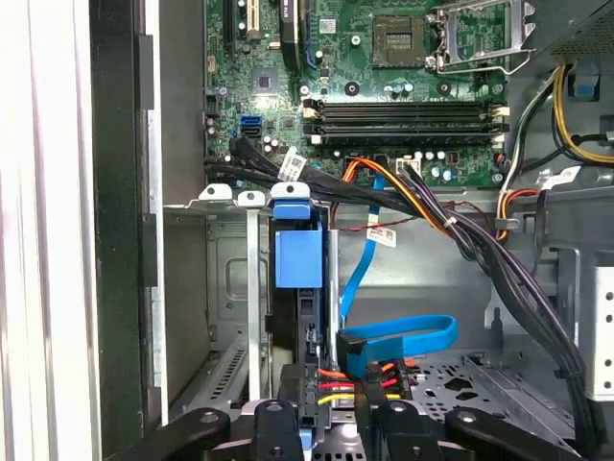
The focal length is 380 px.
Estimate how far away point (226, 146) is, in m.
0.314
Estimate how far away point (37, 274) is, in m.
0.341
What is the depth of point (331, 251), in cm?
18.6
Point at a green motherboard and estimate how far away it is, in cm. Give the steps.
Position in the image: (366, 48)
Edge pixels: (206, 87), (505, 94)
Span in pixels = sqrt((505 - 206)^2 + (94 - 87)^2) = 299 px
Actual span ≈ 24.6 cm
Distance from the camera = focal length * actual span / span in pixels = 380 * 24.6 / 299 = 31.3 cm
